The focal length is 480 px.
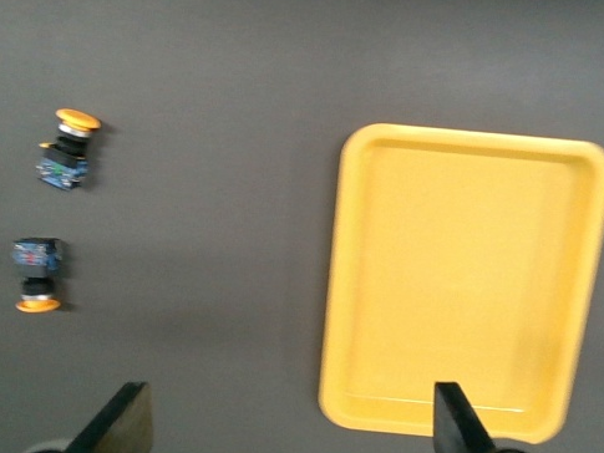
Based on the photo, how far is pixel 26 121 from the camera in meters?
0.522

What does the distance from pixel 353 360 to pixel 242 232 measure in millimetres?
191

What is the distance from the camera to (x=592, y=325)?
516mm

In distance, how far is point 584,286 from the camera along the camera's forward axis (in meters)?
0.481

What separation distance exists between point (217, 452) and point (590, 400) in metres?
0.440

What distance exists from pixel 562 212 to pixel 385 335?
0.751 ft

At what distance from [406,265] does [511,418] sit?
216 millimetres

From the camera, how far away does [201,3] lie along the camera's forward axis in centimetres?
48.4

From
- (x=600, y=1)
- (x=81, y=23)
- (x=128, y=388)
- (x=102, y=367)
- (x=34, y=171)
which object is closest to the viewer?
(x=128, y=388)

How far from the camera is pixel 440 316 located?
20.70 inches

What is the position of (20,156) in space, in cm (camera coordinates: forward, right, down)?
(53.0, -30.6, -7.7)

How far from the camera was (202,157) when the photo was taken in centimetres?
51.4

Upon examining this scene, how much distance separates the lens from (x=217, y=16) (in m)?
0.485

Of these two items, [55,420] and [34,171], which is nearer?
[34,171]

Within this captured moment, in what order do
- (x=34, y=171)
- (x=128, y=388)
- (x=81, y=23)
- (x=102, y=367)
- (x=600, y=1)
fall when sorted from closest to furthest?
(x=128, y=388)
(x=600, y=1)
(x=81, y=23)
(x=34, y=171)
(x=102, y=367)

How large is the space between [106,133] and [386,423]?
17.32 inches

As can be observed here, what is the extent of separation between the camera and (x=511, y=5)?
18.17 inches

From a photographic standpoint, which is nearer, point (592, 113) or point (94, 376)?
point (592, 113)

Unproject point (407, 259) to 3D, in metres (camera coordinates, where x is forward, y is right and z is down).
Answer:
(0.515, 0.114, 0.036)

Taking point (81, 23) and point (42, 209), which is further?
point (42, 209)

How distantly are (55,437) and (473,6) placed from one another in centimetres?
68.1

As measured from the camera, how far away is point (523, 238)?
503 mm

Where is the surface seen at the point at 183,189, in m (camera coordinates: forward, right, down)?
(0.523, -0.127, -0.039)
